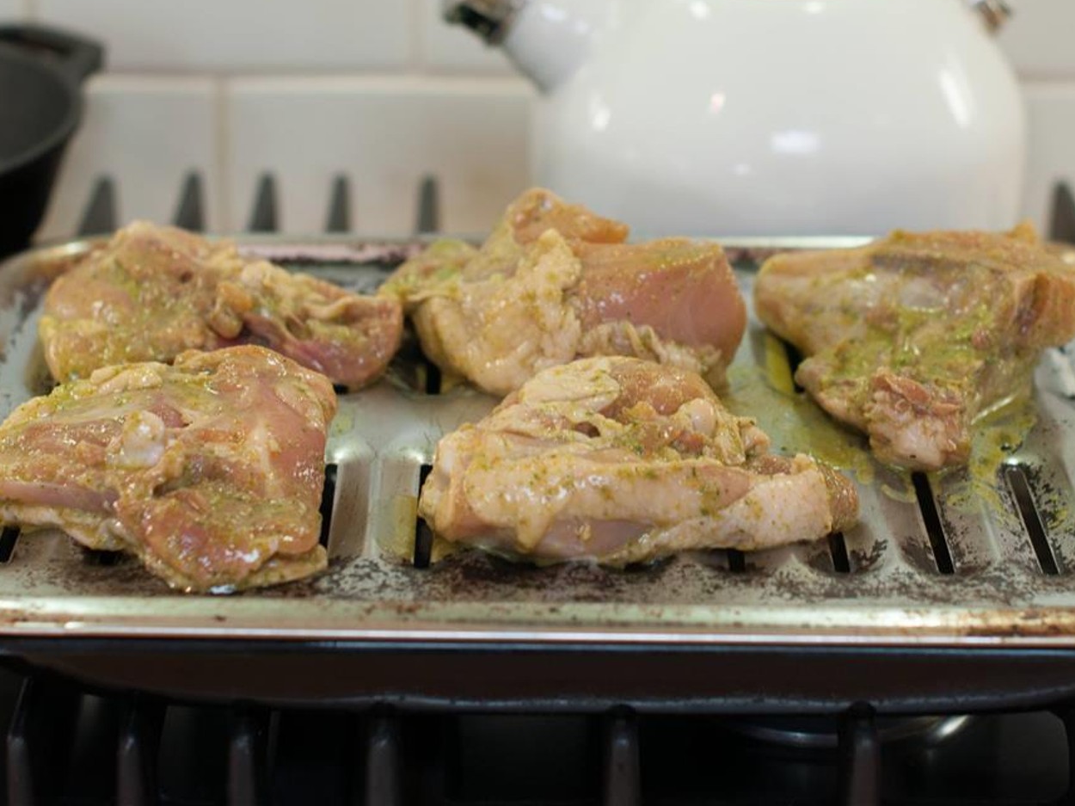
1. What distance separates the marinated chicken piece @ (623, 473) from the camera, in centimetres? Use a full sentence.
The distance between the lens and the marinated chicken piece @ (623, 473) is 74.2 cm.
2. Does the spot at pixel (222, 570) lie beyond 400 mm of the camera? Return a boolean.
True
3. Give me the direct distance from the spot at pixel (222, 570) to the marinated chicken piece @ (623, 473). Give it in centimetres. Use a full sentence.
The vector from the spot at pixel (222, 570) to the marinated chicken piece @ (623, 473) has a length of 11.5 cm.
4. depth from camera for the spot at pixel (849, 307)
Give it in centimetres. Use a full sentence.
The camera sees the spot at pixel (849, 307) at a depth of 83.6 cm.
